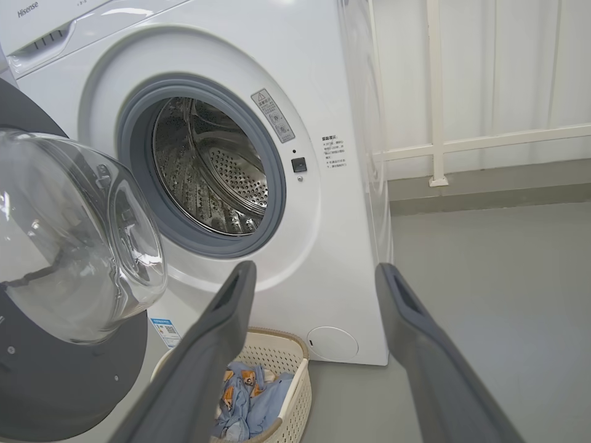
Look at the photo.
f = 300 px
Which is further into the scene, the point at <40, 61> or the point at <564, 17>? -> point at <564, 17>
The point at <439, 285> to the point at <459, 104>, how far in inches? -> 27.2
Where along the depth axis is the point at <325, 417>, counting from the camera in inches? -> 22.1
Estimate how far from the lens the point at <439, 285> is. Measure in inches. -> 31.8
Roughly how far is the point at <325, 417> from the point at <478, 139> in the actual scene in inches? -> 41.6
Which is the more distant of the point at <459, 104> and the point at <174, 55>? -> point at <459, 104>
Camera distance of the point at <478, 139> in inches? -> 42.8
